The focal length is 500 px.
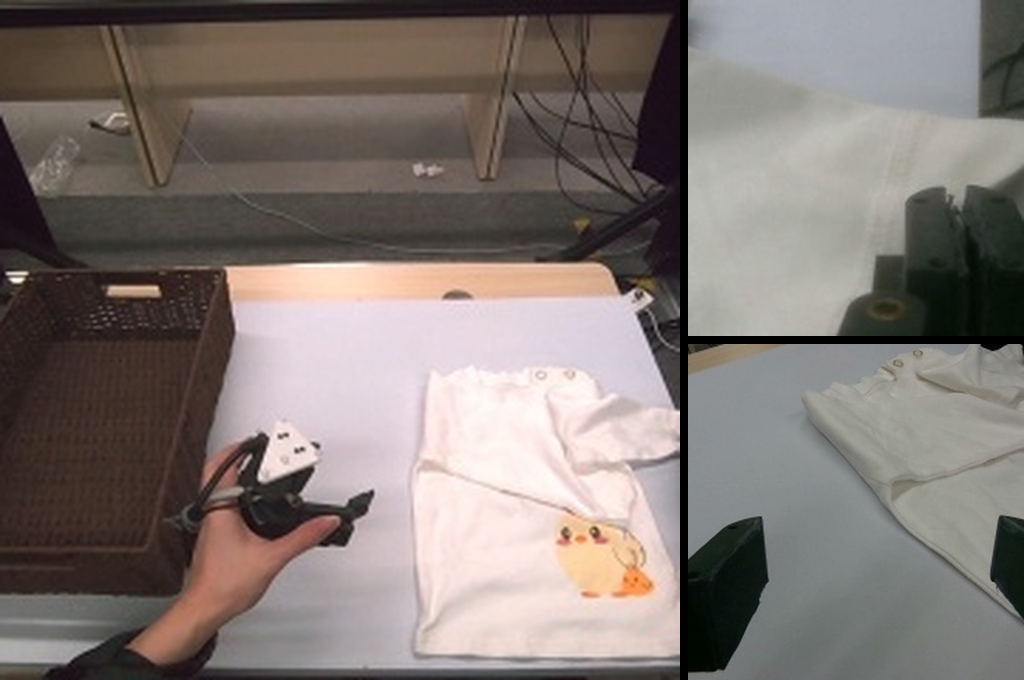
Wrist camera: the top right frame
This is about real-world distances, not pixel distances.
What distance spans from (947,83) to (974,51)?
15 millimetres

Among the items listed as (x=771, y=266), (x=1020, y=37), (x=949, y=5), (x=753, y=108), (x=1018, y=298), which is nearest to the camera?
(x=1018, y=298)

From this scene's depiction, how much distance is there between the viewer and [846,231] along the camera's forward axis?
99 millimetres

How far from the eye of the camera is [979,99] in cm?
14.0

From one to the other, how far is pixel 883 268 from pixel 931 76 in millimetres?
79

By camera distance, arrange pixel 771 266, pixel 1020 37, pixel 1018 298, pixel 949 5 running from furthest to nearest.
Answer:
1. pixel 1020 37
2. pixel 949 5
3. pixel 771 266
4. pixel 1018 298

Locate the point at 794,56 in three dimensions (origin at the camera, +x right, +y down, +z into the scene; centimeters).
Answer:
(-1.8, -3.4, 15.9)

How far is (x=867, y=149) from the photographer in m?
0.110

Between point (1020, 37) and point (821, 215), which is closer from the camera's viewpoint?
point (821, 215)

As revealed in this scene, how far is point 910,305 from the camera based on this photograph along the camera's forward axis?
6.9 centimetres

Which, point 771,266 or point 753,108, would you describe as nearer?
point 771,266

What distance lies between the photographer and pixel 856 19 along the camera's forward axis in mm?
165

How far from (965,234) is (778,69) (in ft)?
0.296

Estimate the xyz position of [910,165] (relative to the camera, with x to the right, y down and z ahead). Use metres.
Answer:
(0.012, 0.000, 0.104)

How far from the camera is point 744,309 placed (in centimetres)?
9.3

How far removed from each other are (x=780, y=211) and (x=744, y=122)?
0.089ft

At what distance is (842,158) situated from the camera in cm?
11.0

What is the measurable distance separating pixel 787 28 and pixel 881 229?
0.310ft

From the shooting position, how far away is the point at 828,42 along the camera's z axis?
0.160 metres

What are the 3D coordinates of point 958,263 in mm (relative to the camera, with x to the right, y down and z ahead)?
(16, 15, 76)

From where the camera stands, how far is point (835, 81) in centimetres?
15.0

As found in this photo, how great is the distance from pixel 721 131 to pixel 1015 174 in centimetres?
6.7

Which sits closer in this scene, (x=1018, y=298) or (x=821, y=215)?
(x=1018, y=298)
